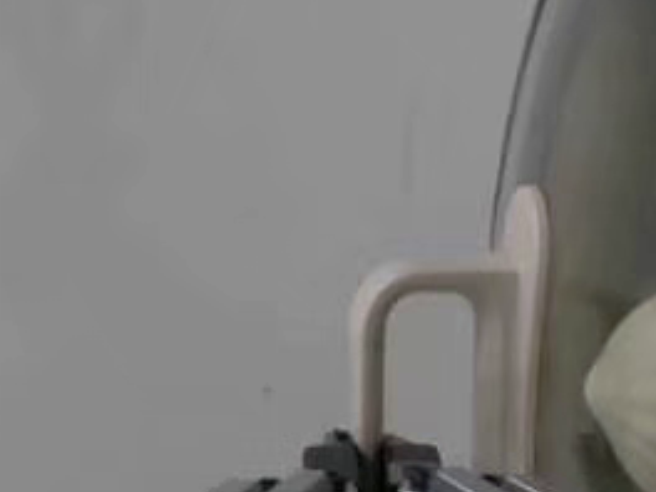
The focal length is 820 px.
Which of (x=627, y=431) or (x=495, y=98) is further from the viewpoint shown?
(x=495, y=98)

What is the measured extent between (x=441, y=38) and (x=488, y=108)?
0.05m

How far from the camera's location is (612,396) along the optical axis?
27.1 centimetres

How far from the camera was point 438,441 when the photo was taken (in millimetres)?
518

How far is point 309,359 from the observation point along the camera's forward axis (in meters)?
0.51

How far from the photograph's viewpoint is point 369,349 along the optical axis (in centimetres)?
23.0

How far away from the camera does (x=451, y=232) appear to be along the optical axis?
1.669 ft

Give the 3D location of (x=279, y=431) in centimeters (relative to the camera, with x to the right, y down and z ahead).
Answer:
(-3.1, 11.7, 51.6)

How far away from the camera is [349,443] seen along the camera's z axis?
22.4 centimetres

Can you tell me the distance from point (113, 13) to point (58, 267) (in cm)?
15.7

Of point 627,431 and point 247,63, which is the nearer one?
point 627,431

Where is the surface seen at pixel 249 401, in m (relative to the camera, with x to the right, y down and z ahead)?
(-0.049, 0.098, 0.514)

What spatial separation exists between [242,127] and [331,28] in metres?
0.08

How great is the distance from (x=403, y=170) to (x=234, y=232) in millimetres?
111

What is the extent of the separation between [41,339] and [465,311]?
0.27m

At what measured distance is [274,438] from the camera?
517mm

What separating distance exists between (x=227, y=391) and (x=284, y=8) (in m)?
0.24

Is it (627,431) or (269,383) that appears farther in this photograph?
(269,383)

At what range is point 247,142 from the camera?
1.646 ft

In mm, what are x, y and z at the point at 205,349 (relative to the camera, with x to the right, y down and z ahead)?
(-77, 65, 511)

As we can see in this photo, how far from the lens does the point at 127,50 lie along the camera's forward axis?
1.620 feet
